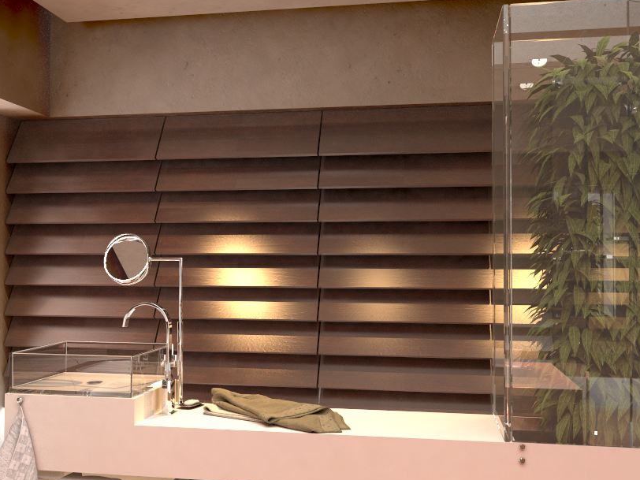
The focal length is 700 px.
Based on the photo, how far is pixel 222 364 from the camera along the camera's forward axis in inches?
162

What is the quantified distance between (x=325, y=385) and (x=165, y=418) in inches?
74.2

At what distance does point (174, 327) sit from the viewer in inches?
164

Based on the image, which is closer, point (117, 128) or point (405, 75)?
point (405, 75)

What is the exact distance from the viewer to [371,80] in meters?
4.05

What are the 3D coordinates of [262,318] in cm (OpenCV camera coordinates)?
(-33, 45, 402)

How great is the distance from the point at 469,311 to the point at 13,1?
3129mm

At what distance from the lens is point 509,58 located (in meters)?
1.95

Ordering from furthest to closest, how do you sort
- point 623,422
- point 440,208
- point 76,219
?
point 76,219
point 440,208
point 623,422

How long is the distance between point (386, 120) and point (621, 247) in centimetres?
233

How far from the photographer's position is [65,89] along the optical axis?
14.3 ft

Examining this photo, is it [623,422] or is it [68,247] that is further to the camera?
[68,247]

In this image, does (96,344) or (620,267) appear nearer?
(620,267)

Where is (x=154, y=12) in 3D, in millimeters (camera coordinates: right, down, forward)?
(-930, -1282, 3927)

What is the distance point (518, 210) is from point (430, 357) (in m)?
2.09

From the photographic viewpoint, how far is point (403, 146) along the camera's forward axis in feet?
12.9

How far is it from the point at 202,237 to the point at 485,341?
5.70ft

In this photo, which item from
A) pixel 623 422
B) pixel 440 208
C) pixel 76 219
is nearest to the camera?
pixel 623 422

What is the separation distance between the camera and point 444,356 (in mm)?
3852

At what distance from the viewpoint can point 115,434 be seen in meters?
2.08

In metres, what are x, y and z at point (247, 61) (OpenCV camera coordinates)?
(-0.43, -1.07, 4.16)

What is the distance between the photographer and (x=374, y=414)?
7.34ft

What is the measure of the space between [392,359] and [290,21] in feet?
6.75
